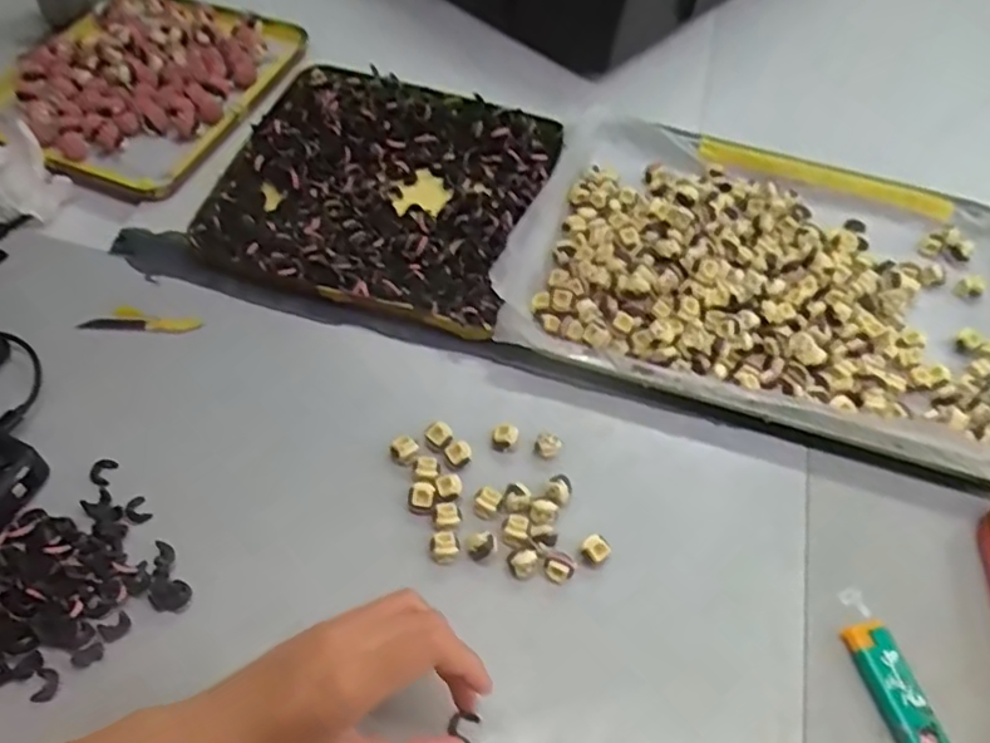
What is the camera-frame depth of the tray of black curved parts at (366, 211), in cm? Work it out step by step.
Edges: (193, 216), (501, 301)
Actual size across the view ≈ 23.9 cm
Size in the image = √((501 - 193)² + (301 - 216)²) = 320 px
Focal length ≈ 720 px
Distance from the camera = focal length · actual size / size in the image = 720 · 23.9 / 320 = 53.8 cm
